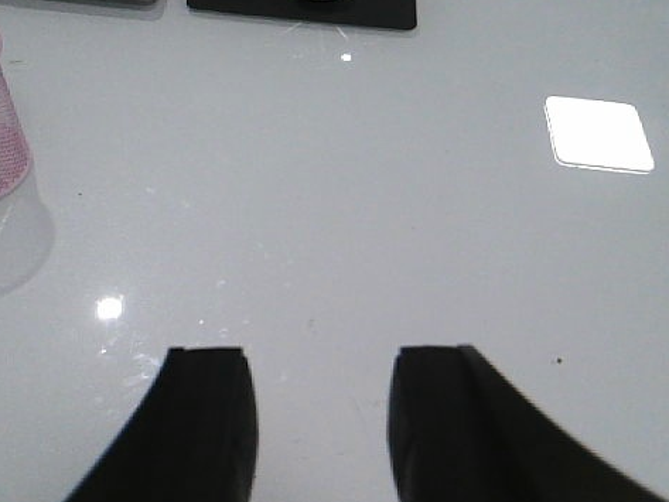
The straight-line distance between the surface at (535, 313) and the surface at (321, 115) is 219 millimetres.
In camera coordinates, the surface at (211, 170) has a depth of 492 millimetres.
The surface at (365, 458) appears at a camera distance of 378 millimetres.
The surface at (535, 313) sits 446 millimetres from the camera.
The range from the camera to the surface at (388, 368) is 412 millimetres.
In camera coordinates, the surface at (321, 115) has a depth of 539 millimetres.
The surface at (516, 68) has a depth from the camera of 597 millimetres.
